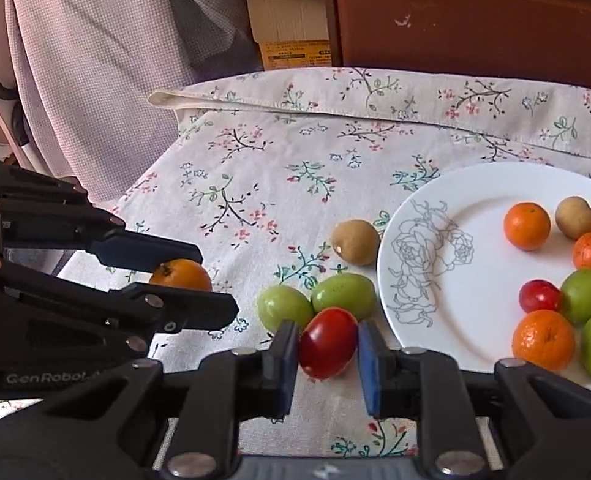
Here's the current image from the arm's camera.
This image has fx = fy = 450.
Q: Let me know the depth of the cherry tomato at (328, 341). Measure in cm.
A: Its depth is about 13.8 cm.
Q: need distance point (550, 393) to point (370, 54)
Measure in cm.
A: I get 38.5 cm.
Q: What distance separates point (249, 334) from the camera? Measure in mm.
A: About 259 mm.
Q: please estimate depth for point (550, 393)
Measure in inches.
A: It's about 3.0 in away.
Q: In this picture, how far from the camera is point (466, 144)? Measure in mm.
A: Roughly 354 mm from the viewpoint.
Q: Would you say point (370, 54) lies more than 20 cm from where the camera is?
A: yes
